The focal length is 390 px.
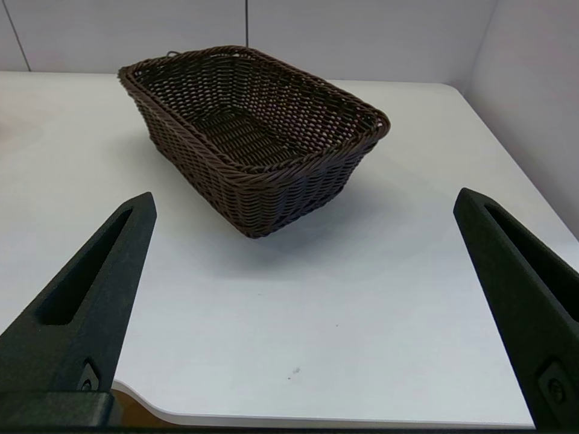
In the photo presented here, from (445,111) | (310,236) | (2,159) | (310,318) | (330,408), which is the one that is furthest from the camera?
(445,111)

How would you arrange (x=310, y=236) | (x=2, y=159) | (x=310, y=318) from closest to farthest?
(x=310, y=318), (x=310, y=236), (x=2, y=159)

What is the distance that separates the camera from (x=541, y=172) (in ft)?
1.74

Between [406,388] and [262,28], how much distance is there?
0.59 meters

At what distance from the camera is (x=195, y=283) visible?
1.155ft

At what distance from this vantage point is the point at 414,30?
2.163 feet

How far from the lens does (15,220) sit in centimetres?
40.6

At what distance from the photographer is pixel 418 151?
0.54 m

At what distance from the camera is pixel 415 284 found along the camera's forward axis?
0.36 metres

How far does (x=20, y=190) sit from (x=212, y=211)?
23.6 centimetres

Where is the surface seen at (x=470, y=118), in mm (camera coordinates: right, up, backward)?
(282, 154, -624)

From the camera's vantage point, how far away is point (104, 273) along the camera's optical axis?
0.282 ft

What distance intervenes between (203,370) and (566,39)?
56.3 centimetres

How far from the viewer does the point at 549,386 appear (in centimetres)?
8.3

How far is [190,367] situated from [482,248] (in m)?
0.25

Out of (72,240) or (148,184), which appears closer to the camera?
(72,240)

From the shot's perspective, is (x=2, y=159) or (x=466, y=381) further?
(x=2, y=159)

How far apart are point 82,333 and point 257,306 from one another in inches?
10.56

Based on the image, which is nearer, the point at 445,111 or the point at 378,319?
the point at 378,319

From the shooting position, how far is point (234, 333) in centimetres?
31.5

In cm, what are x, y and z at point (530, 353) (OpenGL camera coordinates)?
(5.3, -3.0, -8.9)

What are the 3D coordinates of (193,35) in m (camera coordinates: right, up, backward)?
(-0.166, 0.312, -0.660)

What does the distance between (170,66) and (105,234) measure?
0.46 m
